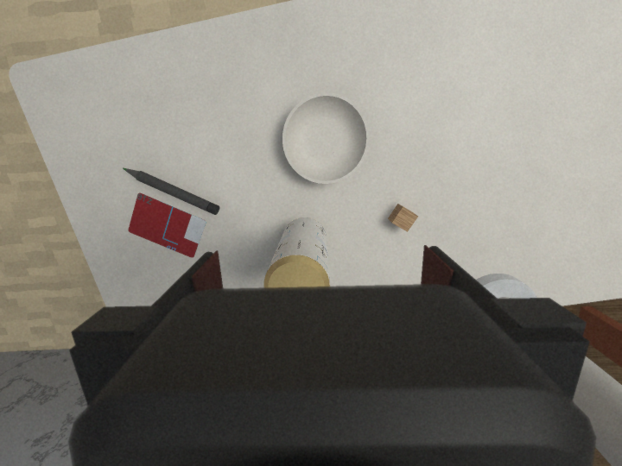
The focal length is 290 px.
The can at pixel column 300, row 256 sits 225 mm from the camera.
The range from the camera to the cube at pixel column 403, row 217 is 326 mm.
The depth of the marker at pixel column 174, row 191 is 335 mm.
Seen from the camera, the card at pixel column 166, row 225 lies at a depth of 358 mm.
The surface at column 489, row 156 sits 325 mm from the camera.
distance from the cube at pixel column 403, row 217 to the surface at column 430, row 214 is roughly 44 mm
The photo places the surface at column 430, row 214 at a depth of 345 mm.
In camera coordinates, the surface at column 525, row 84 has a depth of 303 mm.
